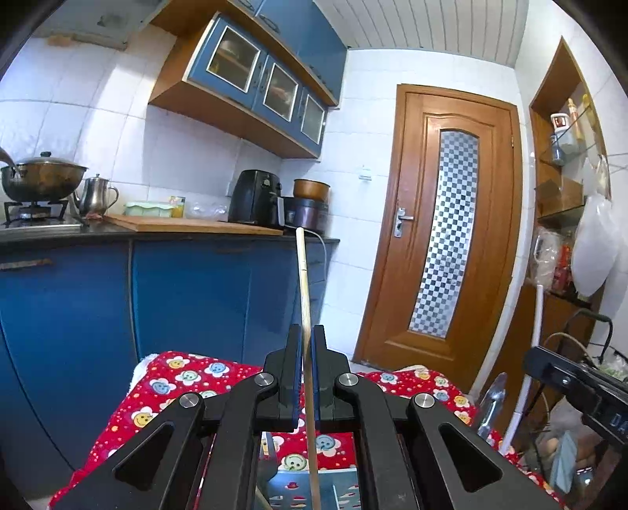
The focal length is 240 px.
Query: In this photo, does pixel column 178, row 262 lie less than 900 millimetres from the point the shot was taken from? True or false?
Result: true
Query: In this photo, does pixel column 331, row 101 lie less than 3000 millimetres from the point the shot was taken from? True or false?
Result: true
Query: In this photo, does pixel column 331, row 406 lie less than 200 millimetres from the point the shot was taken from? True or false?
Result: true
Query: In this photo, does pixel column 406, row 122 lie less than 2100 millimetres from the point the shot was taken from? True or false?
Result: true
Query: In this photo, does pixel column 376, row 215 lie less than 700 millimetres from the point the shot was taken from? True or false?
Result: false
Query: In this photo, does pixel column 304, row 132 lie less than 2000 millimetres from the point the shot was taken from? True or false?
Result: true
